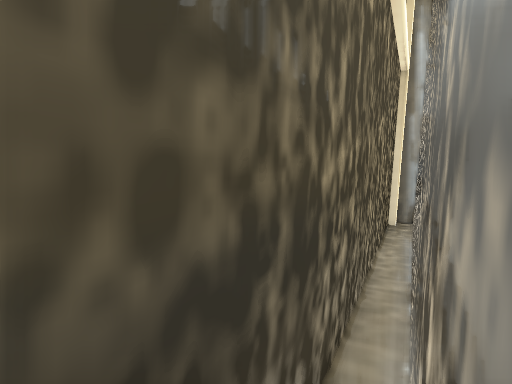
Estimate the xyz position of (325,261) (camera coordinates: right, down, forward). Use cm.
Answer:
(7.7, 7.7, 46.2)

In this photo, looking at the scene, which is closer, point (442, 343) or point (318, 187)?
point (442, 343)

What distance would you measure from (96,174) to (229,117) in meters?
0.090

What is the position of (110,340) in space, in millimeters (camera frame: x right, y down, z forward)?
(-45, 45, 128)

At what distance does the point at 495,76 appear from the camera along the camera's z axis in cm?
10.7

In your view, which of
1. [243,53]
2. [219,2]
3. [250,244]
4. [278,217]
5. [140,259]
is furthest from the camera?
[278,217]

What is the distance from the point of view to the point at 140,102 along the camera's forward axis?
0.132m

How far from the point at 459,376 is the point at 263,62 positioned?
0.175 meters

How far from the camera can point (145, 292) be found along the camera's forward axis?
5.65 inches

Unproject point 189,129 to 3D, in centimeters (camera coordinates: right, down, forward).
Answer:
(-2.6, -2.4, 16.2)

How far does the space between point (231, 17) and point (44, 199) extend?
0.413 feet

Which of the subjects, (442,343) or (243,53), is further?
(243,53)

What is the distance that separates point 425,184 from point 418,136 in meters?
1.319

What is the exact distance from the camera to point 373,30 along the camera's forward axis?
707 mm

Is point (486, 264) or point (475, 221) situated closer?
point (486, 264)

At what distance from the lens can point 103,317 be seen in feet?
0.408

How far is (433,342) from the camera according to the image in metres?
0.224

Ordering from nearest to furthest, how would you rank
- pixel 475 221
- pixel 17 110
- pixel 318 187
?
pixel 17 110 < pixel 475 221 < pixel 318 187

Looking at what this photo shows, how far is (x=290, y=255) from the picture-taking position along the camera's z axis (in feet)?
1.048

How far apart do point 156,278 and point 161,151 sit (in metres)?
0.045

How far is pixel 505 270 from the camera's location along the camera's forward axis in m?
0.078

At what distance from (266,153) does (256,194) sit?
0.027 metres

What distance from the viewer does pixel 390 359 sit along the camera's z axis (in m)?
0.596
